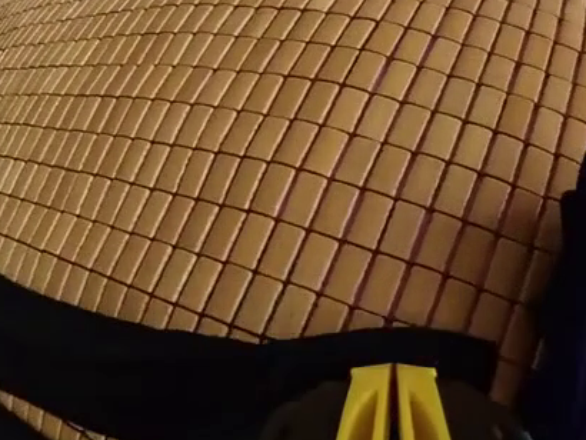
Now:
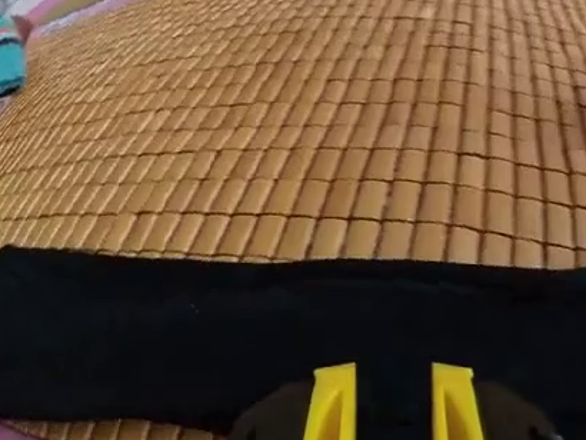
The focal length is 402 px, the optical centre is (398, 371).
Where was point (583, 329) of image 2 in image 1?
out of view
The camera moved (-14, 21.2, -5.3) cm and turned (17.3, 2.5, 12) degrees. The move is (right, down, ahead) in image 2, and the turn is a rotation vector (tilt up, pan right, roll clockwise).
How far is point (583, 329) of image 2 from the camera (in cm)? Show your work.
Same point in image 1: out of view, so can't triangulate
Depth by eye: about 21.2 cm
